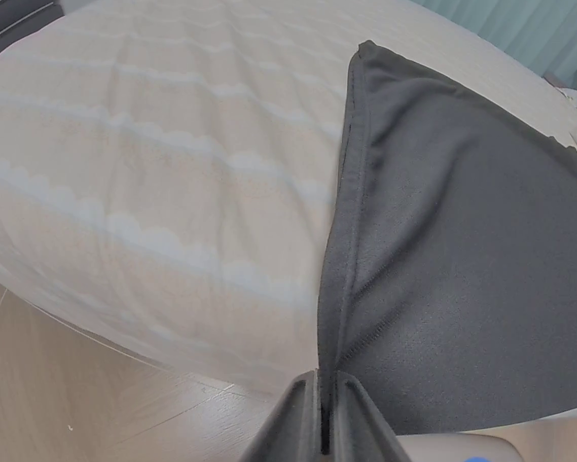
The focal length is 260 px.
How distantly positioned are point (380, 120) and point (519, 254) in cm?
18.1

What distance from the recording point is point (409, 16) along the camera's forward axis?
0.621 meters

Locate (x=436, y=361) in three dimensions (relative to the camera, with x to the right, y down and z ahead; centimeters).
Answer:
(9.2, 8.3, 13.8)

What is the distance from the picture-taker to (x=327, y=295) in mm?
141

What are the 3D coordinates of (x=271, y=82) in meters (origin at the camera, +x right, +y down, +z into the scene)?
(-0.021, -0.152, 0.251)

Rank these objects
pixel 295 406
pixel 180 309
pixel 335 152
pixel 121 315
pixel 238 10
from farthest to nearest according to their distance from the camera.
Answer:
1. pixel 238 10
2. pixel 335 152
3. pixel 121 315
4. pixel 180 309
5. pixel 295 406

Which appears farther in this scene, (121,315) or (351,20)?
(351,20)

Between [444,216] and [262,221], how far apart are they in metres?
0.144

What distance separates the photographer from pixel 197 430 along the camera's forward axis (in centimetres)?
42.0

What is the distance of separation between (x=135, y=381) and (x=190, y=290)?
18.46 inches

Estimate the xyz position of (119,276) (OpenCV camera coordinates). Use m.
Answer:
(-0.104, 0.026, 0.148)

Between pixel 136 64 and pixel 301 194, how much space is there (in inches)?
9.44

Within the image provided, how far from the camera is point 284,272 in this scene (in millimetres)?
152

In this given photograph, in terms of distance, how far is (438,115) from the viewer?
0.839 feet

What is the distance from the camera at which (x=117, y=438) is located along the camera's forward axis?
0.380m

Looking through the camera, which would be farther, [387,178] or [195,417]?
[195,417]

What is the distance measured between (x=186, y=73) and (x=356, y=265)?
243 mm

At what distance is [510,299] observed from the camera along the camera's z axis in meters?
0.162

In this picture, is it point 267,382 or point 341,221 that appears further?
point 267,382

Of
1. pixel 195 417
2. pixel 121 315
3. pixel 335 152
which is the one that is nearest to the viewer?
pixel 121 315

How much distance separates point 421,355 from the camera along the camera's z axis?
13.8 cm

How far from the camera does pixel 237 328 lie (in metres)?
0.148

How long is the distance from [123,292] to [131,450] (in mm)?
485
